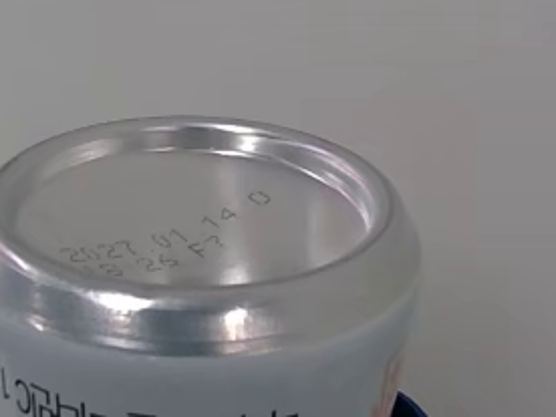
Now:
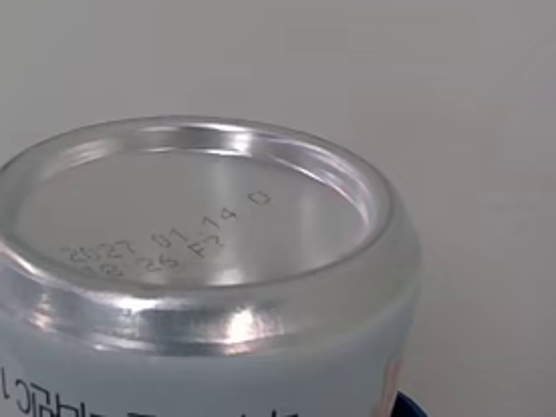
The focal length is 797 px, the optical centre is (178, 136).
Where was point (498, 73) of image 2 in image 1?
[349, 92]
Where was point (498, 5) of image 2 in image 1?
[343, 44]
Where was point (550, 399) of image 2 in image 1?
[416, 332]
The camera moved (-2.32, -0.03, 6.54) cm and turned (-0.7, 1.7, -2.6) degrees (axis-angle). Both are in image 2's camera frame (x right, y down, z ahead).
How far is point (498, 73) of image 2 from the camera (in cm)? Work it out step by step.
Same point in image 1: (349, 92)
Lens distortion: small
With the camera's turn undone = (349, 92) rotated by (0.7, -1.7, 2.6) degrees = (327, 90)
Parallax in x = 327 − 498 = -171 px
Pixels from centre = 327 − 178 = 149 px
Depth = (focal length × move right − pixels from centre × move ahead) ÷ parallax = (797 × (-2.32) − 149 × 6.54) ÷ (-171) = (-1849.04 − 974.46) ÷ (-171) = -2823.5 ÷ (-171) = 16.5 cm
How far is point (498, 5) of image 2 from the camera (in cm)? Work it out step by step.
Same point in image 1: (343, 44)
Lens distortion: small
With the camera's turn undone = (343, 44) rotated by (0.7, -1.7, 2.6) degrees = (323, 42)
Parallax in x = 323 − 498 = -175 px
Pixels from centre = 323 − 178 = 145 px
Depth = (focal length × move right − pixels from centre × move ahead) ÷ parallax = (797 × (-2.32) − 145 × 6.54) ÷ (-175) = (-1849.04 − 948.3) ÷ (-175) = -2797.34 ÷ (-175) = 16.0 cm
